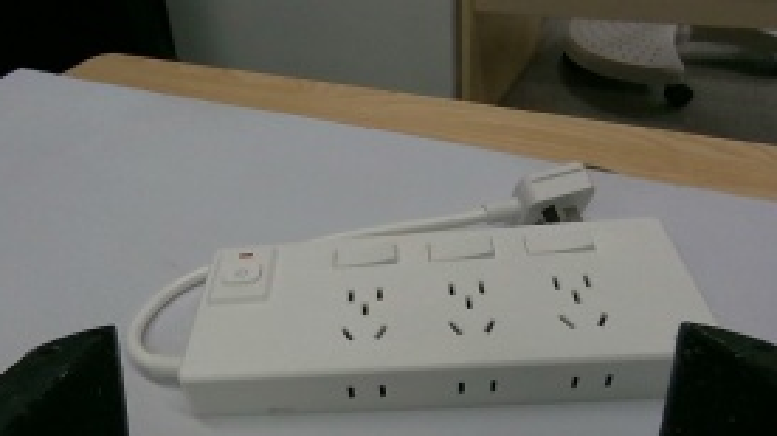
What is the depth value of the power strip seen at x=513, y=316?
24.8 centimeters
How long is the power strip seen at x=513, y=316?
20.8 centimeters
